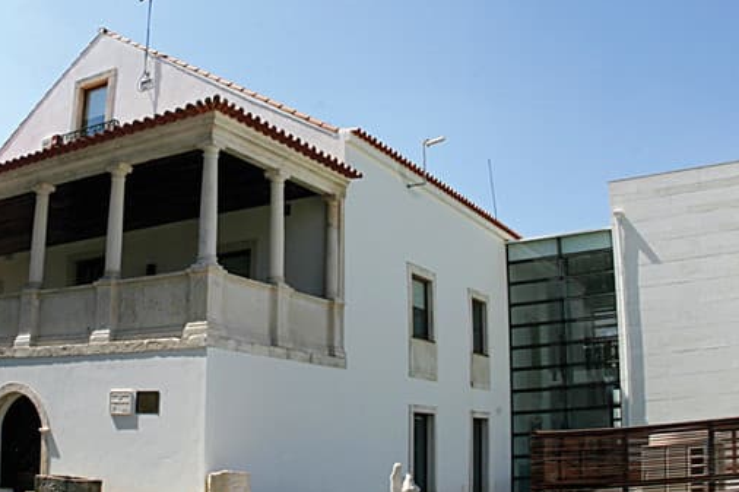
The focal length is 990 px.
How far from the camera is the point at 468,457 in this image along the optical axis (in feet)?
73.9

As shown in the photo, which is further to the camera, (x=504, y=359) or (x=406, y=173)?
(x=504, y=359)

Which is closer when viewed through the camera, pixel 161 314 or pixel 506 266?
pixel 161 314

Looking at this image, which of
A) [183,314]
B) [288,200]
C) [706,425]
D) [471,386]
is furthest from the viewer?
[471,386]

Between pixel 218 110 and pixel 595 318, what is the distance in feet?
42.7

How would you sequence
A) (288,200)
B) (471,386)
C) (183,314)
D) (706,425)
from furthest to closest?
1. (471,386)
2. (288,200)
3. (183,314)
4. (706,425)

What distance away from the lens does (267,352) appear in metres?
15.6

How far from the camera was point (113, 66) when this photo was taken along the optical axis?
21.4 meters

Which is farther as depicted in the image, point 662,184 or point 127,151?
point 662,184

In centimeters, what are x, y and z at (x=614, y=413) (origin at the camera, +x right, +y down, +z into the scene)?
(577, 398, 2428)

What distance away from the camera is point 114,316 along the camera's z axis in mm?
15663

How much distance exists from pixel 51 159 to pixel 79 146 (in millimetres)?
909

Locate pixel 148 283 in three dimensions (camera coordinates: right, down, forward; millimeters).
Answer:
(-3487, 600, 15428)

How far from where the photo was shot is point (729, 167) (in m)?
22.8

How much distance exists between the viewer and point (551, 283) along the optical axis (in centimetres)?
2549

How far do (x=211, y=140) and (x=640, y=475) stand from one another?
7724 millimetres

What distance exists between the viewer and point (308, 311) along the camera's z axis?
17025mm

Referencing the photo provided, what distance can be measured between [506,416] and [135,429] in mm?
12123

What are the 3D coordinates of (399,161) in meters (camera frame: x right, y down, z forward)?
(0.59, -1.71, 20.12)

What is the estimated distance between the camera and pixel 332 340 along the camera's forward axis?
17445 millimetres

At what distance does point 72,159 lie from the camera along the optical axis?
55.5ft

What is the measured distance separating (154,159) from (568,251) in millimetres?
12384

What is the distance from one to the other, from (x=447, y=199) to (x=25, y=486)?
35.7 ft
